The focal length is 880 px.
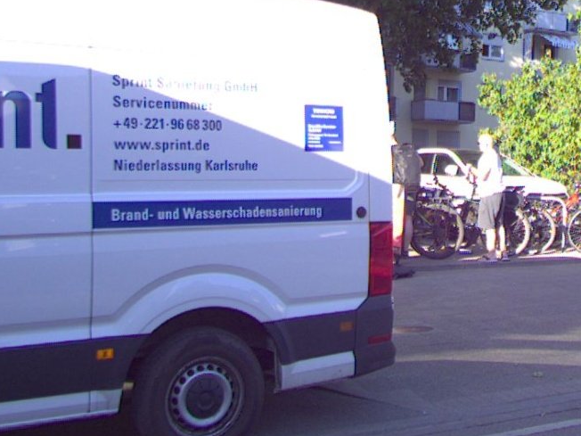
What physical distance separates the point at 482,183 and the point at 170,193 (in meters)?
7.71

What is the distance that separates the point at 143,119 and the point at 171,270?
76 cm

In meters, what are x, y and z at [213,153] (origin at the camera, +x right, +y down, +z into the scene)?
(-0.40, -0.33, 4.86)

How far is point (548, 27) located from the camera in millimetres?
50043

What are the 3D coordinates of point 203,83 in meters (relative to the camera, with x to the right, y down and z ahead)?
(-0.45, -0.69, 4.79)

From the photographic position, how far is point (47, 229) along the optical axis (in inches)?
178

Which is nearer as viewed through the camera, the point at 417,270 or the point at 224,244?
the point at 224,244

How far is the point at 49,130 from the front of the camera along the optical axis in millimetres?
4497

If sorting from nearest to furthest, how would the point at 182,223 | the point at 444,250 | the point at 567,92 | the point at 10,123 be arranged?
the point at 10,123 → the point at 182,223 → the point at 444,250 → the point at 567,92

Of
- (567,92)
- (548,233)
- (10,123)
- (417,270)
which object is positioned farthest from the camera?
(567,92)

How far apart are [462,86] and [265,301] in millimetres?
45428

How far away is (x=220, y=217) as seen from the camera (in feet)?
15.8

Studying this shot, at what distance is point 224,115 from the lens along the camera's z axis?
4867 mm

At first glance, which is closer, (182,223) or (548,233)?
(182,223)

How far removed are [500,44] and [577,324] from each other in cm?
4394

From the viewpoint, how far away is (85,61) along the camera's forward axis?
4582 millimetres

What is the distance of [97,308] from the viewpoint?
460 centimetres

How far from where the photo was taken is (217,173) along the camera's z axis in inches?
192

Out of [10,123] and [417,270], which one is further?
[417,270]

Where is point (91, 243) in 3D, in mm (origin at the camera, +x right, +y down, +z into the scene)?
(-970, 120, 4579)

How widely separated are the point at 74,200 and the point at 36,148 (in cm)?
30

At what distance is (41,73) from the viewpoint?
4496 millimetres

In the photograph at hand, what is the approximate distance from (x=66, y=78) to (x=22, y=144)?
1.25 ft
